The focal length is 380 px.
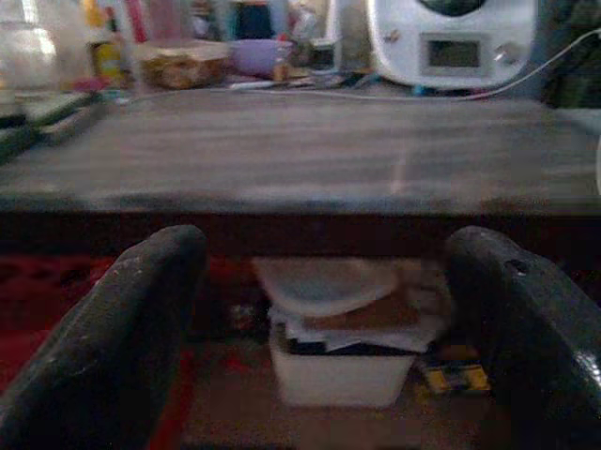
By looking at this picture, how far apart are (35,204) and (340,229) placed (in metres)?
0.27

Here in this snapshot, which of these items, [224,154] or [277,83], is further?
[277,83]

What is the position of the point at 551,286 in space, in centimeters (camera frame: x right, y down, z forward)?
(4.5, 1.1, 6.9)

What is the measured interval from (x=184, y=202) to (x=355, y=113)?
1.000ft

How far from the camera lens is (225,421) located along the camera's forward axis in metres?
0.86

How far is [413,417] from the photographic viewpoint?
86.9 cm

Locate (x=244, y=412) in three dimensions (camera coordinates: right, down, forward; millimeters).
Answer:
(-135, 426, 875)

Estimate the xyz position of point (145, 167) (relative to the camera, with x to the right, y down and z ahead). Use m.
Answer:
(-0.155, -0.057, 0.377)

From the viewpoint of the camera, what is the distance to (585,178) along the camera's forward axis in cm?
36.9

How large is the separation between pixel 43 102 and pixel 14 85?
0.06 metres

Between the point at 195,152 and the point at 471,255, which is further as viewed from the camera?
the point at 195,152

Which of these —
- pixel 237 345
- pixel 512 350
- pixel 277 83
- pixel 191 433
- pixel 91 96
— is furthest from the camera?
pixel 237 345

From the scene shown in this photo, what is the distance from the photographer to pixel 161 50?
62.3 cm

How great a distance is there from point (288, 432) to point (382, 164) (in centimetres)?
69.5

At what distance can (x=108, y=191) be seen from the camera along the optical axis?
0.33 metres

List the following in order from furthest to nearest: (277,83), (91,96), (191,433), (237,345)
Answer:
(237,345) > (191,433) > (277,83) > (91,96)

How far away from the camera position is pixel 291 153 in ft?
1.35

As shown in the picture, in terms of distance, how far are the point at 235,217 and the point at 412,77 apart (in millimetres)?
456

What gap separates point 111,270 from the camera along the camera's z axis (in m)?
0.07

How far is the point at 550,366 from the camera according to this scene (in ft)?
0.20

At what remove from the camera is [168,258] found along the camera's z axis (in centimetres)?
7.8

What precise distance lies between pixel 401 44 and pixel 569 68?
44.0 centimetres

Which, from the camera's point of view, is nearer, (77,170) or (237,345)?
(77,170)
